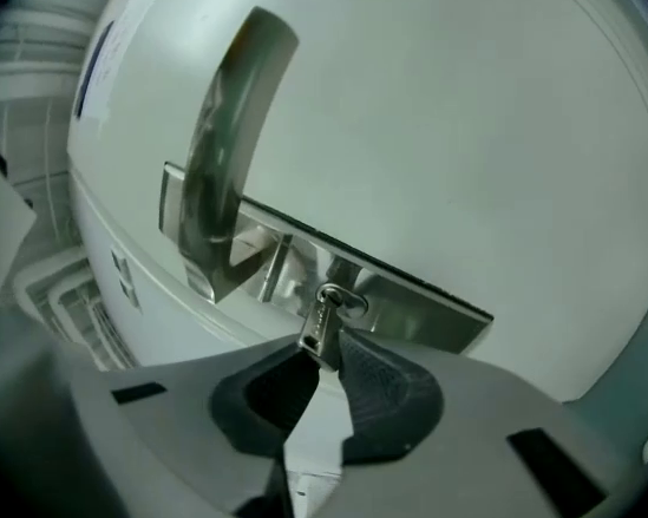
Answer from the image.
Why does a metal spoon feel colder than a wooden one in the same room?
Metal conducts heat away from your hand faster than wood does, so it feels colder even at the same temperature.
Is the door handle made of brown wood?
No, the door handle is shiny, silver-coloured metal.
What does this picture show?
A gripper with dark fingertips holds a key at the lock of a pale door, just beside a shiny metal handle on a metal plate.
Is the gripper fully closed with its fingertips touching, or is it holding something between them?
The gripper is nearly closed, with its fingertips pinched around a small metal key.
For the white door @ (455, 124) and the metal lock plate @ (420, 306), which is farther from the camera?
metal lock plate
